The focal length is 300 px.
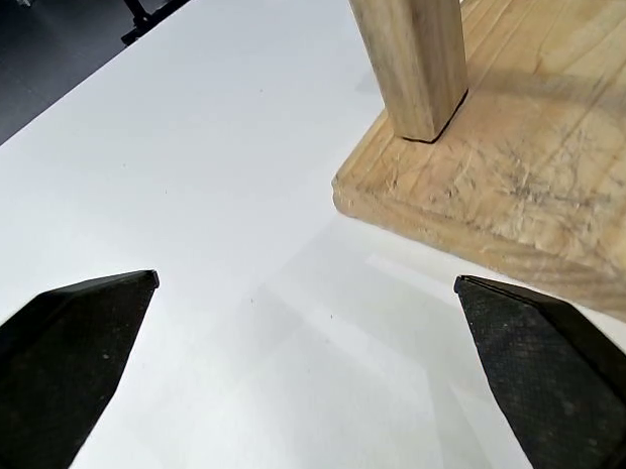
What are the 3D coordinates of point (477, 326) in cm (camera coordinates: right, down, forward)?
(4.6, 2.6, 8.4)

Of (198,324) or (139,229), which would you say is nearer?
(198,324)

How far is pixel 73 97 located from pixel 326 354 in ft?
1.270

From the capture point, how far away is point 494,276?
12.3cm

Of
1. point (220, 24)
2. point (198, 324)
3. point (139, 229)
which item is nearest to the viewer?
point (198, 324)

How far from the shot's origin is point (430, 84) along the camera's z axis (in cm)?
13.3

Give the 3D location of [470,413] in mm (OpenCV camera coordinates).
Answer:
(54, 61, 101)

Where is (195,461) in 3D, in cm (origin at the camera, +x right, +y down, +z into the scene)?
(-4.6, 8.9, 11.4)

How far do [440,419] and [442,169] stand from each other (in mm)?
101

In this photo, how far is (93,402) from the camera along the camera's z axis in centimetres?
6.8

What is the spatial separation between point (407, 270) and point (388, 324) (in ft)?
0.084

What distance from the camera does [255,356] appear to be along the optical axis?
0.429 ft

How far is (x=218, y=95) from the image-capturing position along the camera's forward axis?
256 mm

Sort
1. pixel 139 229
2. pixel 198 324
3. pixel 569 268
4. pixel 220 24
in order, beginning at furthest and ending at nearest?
pixel 220 24, pixel 139 229, pixel 198 324, pixel 569 268

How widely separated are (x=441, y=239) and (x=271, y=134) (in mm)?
134

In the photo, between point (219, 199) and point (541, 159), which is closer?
point (541, 159)

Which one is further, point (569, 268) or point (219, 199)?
point (219, 199)

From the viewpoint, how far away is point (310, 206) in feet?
0.555

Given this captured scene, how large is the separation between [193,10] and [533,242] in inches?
16.73

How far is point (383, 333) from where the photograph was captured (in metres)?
0.122

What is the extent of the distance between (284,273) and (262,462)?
0.254ft

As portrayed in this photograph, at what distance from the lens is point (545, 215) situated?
114mm

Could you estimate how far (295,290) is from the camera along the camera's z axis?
14.3 centimetres
